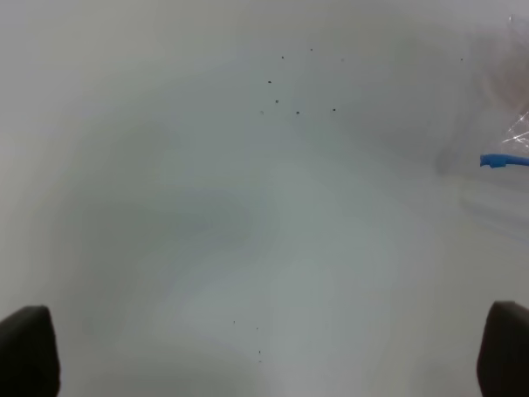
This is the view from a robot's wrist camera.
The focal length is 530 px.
Operator: the depth at the zipper strip at <503, 160> in centimeters?
Robot: 45.5 centimeters
Operator: For alignment with the zipper strip at <503, 160>, would you move the gripper left or right?
Robot: Right
